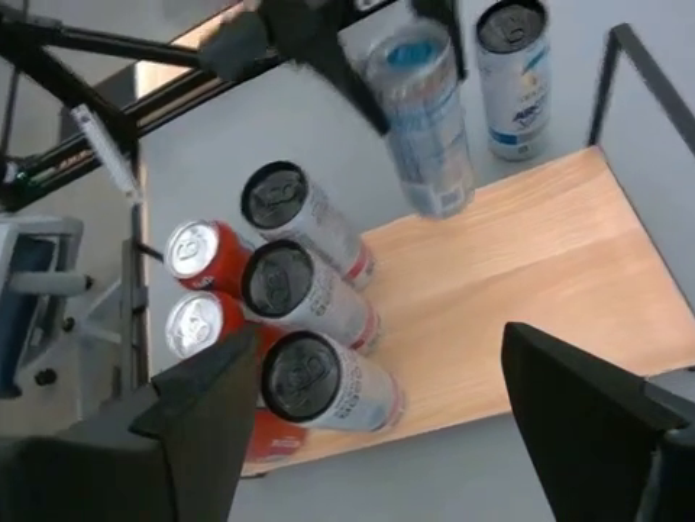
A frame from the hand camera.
the spot at (203,176)–the can at pixel (423,123) distance = 42.8 centimeters
3D distance between the spot at (400,41) and the spot at (562,160) = 22.9 centimeters
d(the spot at (633,219), the spot at (658,137)) = 11.3 centimeters
the can at pixel (423,123) depth estimate = 28.1 centimeters
the spot at (54,163) minus the spot at (400,41) depth = 49.3 centimeters
range the spot at (54,163) to the spot at (410,353) = 70.1 centimeters
the spot at (633,219) depth = 39.5 centimeters
